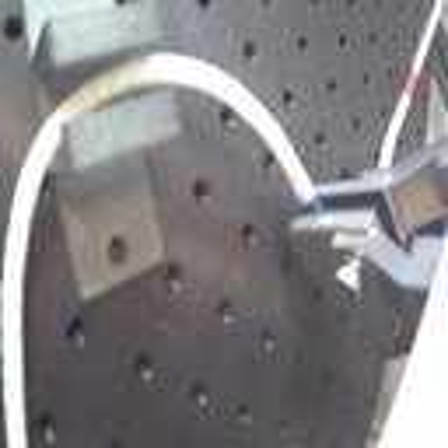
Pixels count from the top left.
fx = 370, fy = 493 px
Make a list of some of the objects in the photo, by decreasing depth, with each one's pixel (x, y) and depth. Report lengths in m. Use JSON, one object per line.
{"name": "gray metal bracket", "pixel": [103, 187], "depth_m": 0.100}
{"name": "white cable", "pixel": [159, 68], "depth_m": 0.094}
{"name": "gray metal bracket", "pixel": [75, 47], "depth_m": 0.071}

